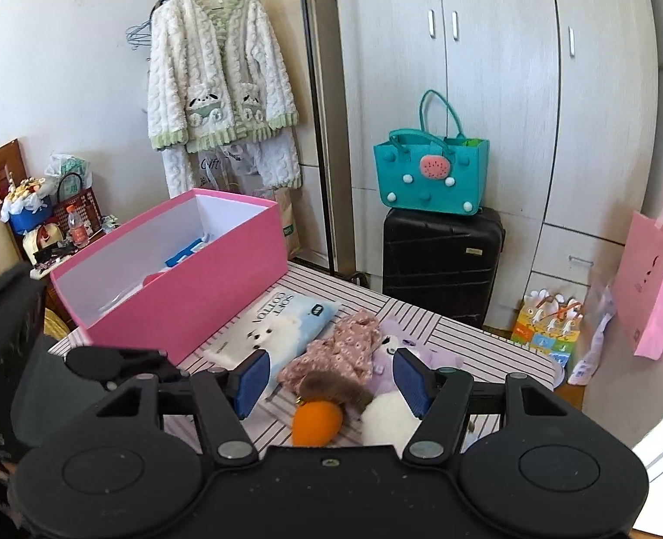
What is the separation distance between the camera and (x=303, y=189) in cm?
144.7

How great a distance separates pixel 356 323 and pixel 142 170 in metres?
1.584

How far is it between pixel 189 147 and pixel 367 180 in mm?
646

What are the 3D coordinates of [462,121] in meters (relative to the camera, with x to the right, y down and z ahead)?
(0.399, -0.458, 0.867)

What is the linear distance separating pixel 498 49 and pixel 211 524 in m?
1.063

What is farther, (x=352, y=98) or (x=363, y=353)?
(x=352, y=98)

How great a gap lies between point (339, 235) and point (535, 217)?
0.802m

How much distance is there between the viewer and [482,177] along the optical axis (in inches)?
32.72

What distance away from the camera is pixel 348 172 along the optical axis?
4.121 feet

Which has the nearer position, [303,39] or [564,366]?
[564,366]

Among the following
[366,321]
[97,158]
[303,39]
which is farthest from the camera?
[97,158]

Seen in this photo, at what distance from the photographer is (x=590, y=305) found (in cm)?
84.8

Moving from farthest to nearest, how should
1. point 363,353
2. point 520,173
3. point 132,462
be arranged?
point 520,173, point 363,353, point 132,462

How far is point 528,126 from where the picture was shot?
76.3cm

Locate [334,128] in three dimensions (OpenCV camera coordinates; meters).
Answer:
(0.013, -0.546, 1.171)

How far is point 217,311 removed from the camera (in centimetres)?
37.1

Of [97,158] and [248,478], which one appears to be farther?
[97,158]

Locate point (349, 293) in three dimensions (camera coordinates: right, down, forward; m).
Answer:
(0.023, 0.031, 0.427)

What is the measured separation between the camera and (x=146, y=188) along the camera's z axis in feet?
4.760

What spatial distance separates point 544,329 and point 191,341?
105.6cm

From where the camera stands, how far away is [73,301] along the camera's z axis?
1.190 feet

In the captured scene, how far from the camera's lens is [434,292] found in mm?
966

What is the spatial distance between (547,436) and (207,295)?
356 mm
